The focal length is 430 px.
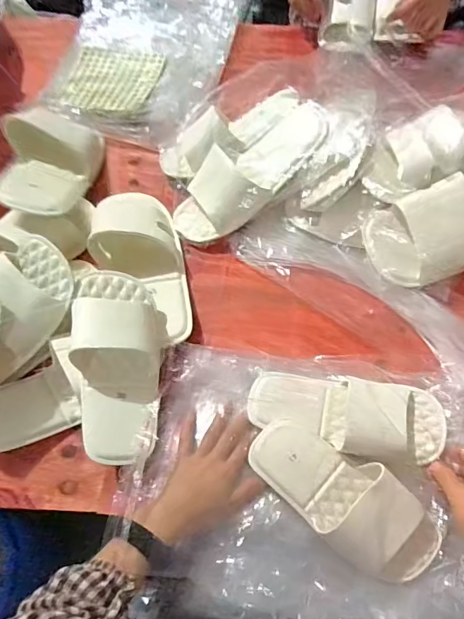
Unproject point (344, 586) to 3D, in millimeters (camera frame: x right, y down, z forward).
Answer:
(121, 301, 403)

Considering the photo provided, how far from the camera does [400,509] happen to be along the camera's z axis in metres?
0.395

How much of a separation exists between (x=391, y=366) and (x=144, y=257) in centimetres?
35.4

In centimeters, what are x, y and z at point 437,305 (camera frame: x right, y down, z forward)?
(27.9, -0.3, 56.5)

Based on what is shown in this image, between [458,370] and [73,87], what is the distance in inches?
30.84

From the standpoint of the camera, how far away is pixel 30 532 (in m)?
0.790

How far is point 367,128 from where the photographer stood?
0.589 metres

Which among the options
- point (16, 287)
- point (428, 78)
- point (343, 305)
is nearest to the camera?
point (16, 287)

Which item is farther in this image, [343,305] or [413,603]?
[343,305]

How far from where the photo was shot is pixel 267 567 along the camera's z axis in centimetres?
42.0

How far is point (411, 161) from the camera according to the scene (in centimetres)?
58.5

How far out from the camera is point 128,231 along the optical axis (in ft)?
1.988

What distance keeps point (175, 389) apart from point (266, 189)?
0.312 meters

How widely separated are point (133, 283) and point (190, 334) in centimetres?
9.1

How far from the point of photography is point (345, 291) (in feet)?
1.947

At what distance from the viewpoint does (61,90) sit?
2.847 feet

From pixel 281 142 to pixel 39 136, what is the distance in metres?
0.354

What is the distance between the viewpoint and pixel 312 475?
17.78 inches

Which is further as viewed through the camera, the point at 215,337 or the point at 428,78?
the point at 428,78

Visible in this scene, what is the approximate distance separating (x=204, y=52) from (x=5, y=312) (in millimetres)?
615

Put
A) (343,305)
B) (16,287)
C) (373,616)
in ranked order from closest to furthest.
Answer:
(373,616) < (16,287) < (343,305)

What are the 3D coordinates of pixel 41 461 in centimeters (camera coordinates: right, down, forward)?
(-22.5, 18.6, 51.7)
